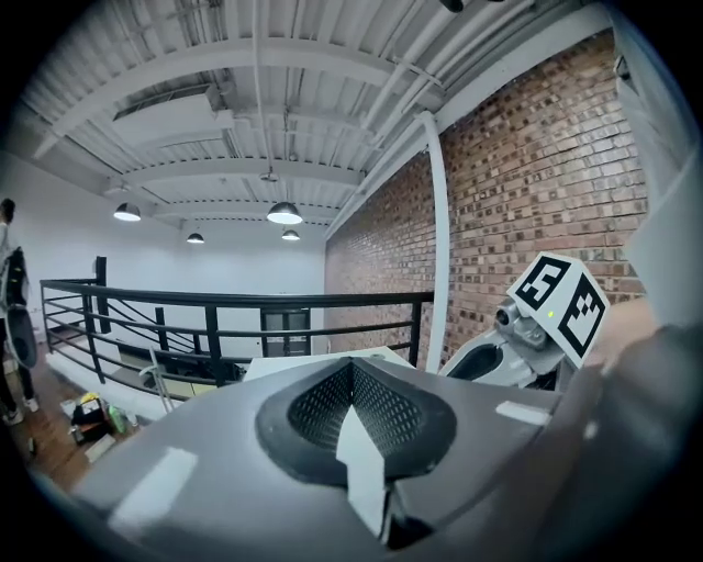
The surface at [279, 289] to the surface at [457, 248], how far? A rough figure will do.

The 3D distance between the surface at [279, 289] and the surface at [457, 248] comes to 18 feet.

How much distance separates the camera from the surface at [279, 186]? A rough figure will do.

Looking through the camera, the surface at [279, 186] is about 11 feet away.

In this picture, how far from the camera is the surface at [355, 332]? A rough figure will do.

The camera sees the surface at [355, 332] at a depth of 4 feet.

Of the two, the surface at [374, 271] and the surface at [457, 248], which one is farther back?

Measured from the camera, the farther of the surface at [374, 271] and the surface at [457, 248] is the surface at [374, 271].

